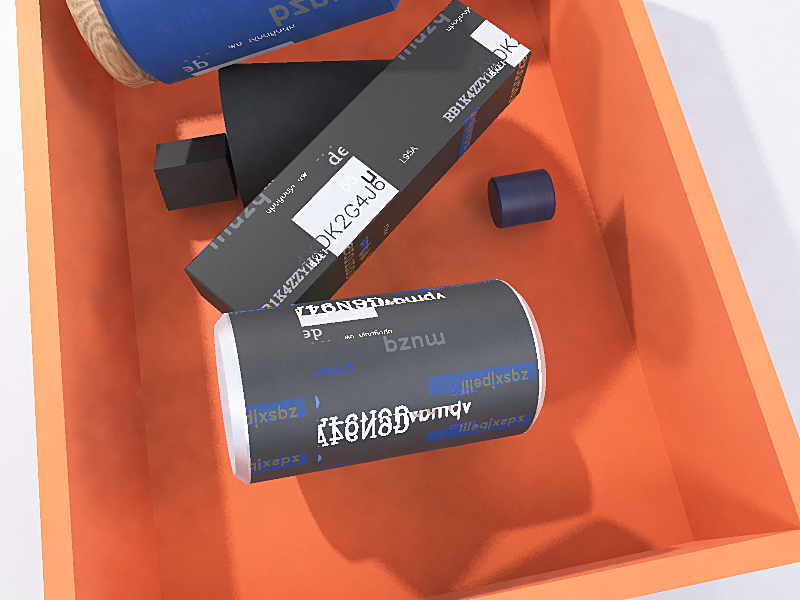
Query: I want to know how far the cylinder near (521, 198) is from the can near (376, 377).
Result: Approximately 20 centimeters
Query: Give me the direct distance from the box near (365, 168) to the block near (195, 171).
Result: Approximately 13 centimeters
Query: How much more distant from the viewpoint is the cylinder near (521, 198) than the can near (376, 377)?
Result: Approximately 16 centimeters
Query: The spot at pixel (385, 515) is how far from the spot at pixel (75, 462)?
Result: Approximately 17 centimeters
